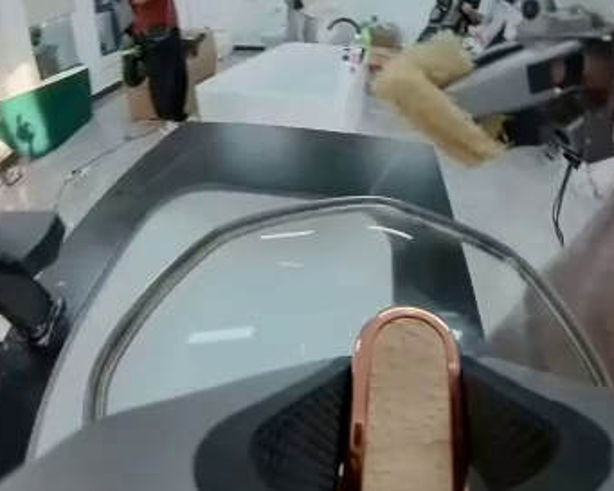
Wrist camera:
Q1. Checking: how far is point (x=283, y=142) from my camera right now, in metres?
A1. 0.445 m

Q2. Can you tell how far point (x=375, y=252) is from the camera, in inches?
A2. 10.6 in

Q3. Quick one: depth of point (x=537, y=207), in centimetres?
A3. 147.4 cm

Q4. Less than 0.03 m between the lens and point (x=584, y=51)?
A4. Nope

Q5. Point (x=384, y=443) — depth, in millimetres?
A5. 75 mm

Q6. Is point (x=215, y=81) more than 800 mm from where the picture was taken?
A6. Yep

